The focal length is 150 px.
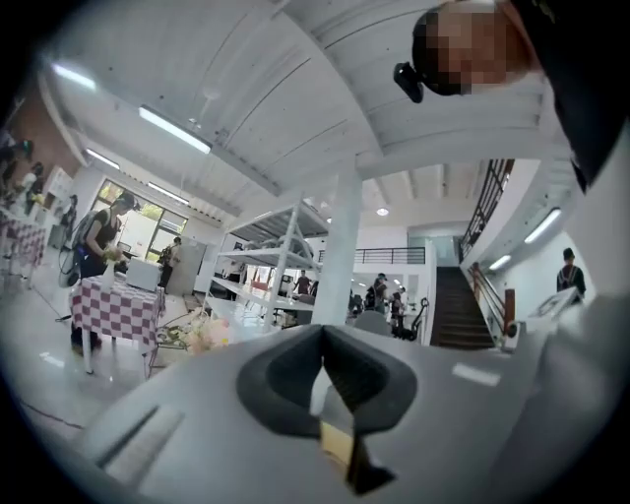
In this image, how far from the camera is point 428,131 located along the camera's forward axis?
110.5cm

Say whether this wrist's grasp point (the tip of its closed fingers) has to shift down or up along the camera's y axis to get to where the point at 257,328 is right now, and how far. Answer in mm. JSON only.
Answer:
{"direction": "down", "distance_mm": 847}

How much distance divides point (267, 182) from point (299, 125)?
1270 millimetres

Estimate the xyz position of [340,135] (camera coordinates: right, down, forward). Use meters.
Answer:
(0.239, -1.362, 1.472)

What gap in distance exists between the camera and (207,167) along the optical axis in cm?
220.5

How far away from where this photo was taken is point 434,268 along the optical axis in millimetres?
2440

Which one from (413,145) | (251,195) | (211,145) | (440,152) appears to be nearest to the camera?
(440,152)

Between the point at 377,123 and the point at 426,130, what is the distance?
1.783 feet

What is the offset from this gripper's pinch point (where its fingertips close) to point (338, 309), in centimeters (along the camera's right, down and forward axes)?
(15.0, 45.0, 110.7)

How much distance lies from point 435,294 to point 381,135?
8.602ft

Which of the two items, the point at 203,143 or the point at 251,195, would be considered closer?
the point at 203,143

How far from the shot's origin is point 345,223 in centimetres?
142.1

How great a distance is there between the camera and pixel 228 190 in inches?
114.64

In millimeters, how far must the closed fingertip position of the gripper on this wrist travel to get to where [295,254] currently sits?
1148

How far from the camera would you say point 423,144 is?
1174 millimetres

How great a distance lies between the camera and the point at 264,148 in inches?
70.38

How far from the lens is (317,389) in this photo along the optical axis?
0.977 metres

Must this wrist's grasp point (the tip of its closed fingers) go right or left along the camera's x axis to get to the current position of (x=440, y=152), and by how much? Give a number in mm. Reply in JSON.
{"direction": "right", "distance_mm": 1211}

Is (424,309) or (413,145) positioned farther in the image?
(424,309)

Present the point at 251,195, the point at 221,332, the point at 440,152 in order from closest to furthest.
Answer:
1. the point at 221,332
2. the point at 440,152
3. the point at 251,195

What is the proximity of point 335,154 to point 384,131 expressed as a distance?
2.257 ft

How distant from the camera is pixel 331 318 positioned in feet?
3.778

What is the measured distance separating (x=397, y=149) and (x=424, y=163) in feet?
1.129

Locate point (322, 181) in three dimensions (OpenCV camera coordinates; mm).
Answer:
(38, -968, 1947)

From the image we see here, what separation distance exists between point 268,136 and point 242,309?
2.587m

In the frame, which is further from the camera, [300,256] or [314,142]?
[314,142]

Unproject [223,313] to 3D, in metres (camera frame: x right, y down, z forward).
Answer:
(-1.249, 0.817, 1.656)
